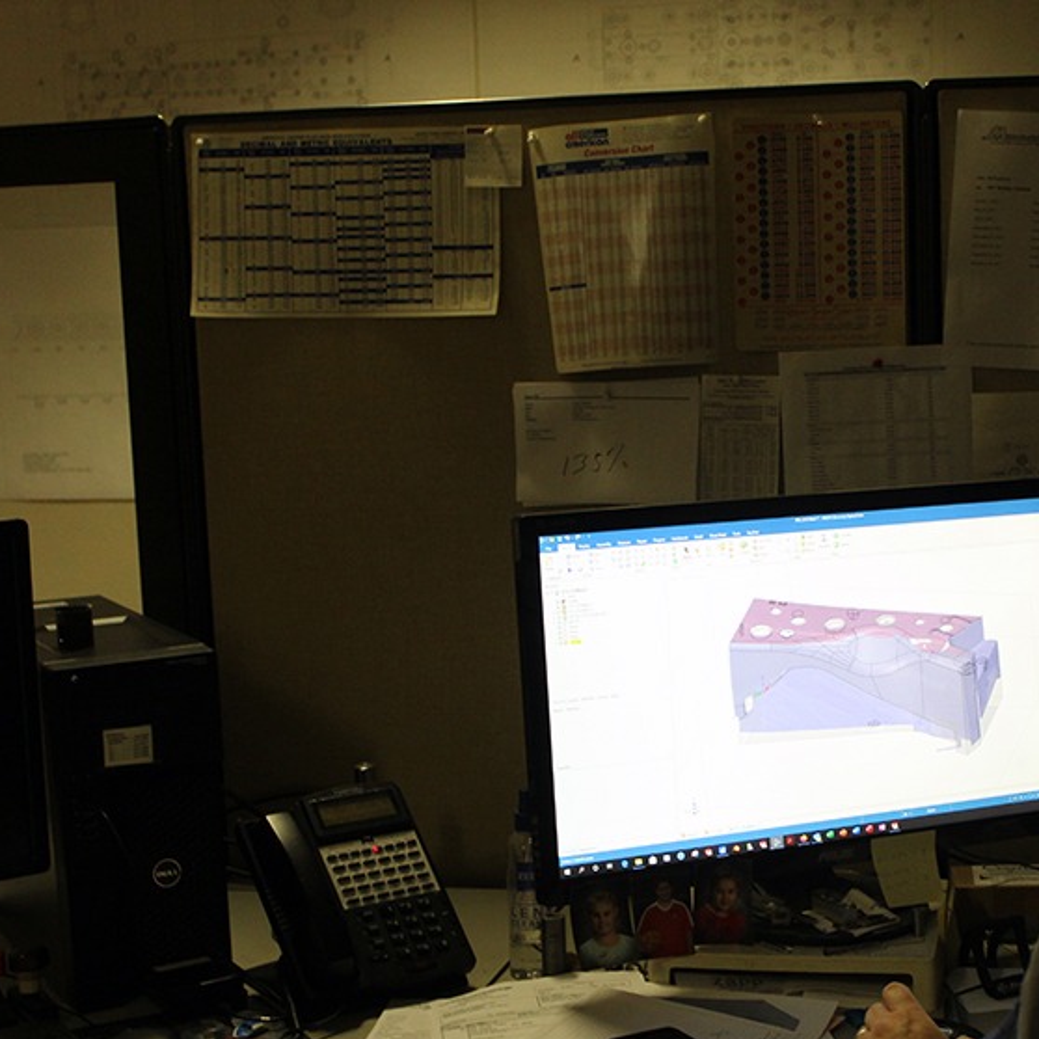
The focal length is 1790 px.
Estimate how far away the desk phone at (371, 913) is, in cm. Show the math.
Edges: (321, 791), (391, 1005)
Physical size parallel to the image plane ≈ 22.4 cm
Apparent size = √((391 − 321)² + (1005 − 791)²) = 225 px
Distance = focal length × physical size / apparent size = 1790 × 22.4 / 225 = 178.2 cm
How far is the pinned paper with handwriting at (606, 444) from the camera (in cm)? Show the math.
Edges: (514, 444), (699, 444)
Physical size parallel to the image plane ≈ 20.6 cm
Apparent size = 699 − 514 = 185 px
Distance = focal length × physical size / apparent size = 1790 × 20.6 / 185 = 199.3 cm
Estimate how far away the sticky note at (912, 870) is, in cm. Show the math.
Edges: (907, 833), (907, 908)
Physical size parallel to the image plane ≈ 7.5 cm
Apparent size = 908 − 833 = 75 px
Distance = focal length × physical size / apparent size = 1790 × 7.5 / 75 = 179.0 cm
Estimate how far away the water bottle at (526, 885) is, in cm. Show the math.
Edges: (523, 791), (526, 978)
Physical size parallel to the image plane ≈ 19.6 cm
Apparent size = √((526 − 523)² + (978 − 791)²) = 187 px
Distance = focal length × physical size / apparent size = 1790 × 19.6 / 187 = 187.6 cm
